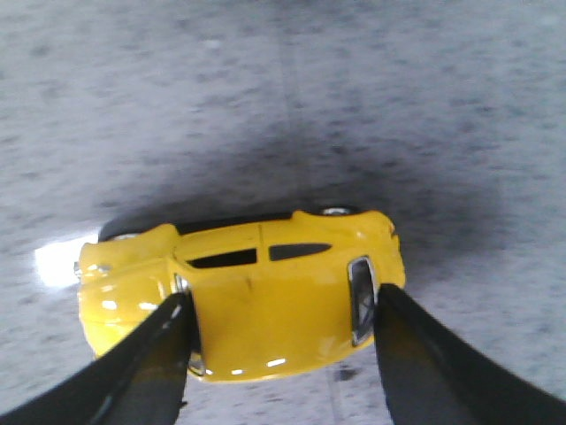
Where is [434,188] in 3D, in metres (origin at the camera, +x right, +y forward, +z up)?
(0.054, 0.154, 0.005)

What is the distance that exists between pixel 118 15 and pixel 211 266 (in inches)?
3.28

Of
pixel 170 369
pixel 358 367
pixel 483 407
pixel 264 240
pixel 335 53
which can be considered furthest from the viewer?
pixel 358 367

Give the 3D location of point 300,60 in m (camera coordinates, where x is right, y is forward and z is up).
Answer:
(0.006, 0.142, 0.046)

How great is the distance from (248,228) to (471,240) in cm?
8.6

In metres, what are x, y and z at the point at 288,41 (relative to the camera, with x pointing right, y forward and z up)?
(0.003, 0.141, 0.052)

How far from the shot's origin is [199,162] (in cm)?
14.6

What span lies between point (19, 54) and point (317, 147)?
97 mm

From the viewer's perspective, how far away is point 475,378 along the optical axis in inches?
2.82

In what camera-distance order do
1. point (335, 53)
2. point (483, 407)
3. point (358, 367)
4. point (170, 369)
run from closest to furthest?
point (483, 407), point (170, 369), point (335, 53), point (358, 367)

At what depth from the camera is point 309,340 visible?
113 mm

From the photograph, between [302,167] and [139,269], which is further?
[302,167]

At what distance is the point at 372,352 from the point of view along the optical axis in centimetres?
16.5

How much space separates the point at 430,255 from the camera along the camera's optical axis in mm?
159

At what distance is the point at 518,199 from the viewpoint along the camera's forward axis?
0.516ft

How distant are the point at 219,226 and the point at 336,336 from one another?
5.5cm

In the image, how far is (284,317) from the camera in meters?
0.112

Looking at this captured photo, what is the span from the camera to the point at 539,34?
0.147m

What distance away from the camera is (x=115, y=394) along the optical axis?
0.229 feet

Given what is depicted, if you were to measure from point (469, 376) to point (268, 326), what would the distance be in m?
0.053

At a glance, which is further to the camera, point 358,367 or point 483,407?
point 358,367

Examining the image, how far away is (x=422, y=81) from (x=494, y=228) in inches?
2.35

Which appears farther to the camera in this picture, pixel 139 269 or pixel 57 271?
pixel 57 271
